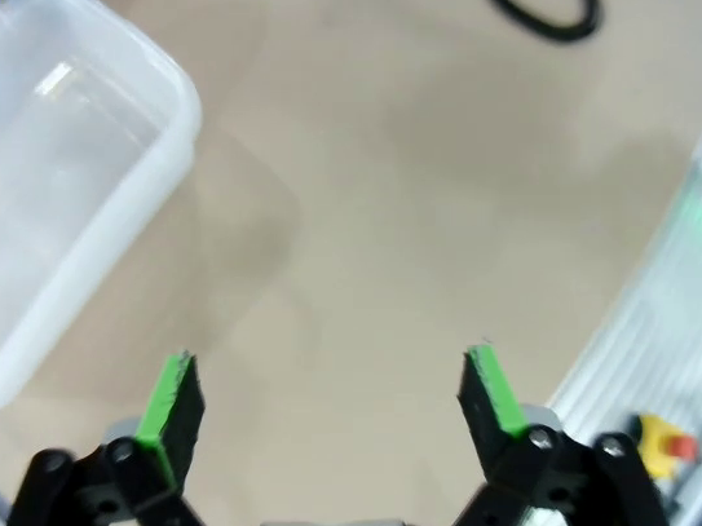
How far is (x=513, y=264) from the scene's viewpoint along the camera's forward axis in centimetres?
40.3

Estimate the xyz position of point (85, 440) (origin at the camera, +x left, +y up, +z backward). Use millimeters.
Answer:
(228, -152, -338)

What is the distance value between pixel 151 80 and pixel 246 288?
0.580 ft

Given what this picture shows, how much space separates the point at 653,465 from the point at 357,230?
521mm

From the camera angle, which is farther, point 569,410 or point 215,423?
point 569,410

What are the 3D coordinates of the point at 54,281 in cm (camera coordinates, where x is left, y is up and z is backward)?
(17.6, -1.0, -24.1)

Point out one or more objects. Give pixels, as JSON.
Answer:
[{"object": "clear plastic bin", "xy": [176, 98]}]

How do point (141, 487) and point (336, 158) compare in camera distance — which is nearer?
point (141, 487)

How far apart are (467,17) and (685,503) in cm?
76.0

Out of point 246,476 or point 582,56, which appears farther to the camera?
point 582,56

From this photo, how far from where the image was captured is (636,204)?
429mm

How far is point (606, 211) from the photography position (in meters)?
0.42

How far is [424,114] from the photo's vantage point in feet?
1.31

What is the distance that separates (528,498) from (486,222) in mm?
342

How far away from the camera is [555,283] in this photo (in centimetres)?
40.8

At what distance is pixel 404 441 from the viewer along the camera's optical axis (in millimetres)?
378

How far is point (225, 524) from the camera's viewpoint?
0.35 m

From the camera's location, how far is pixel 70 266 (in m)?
0.24
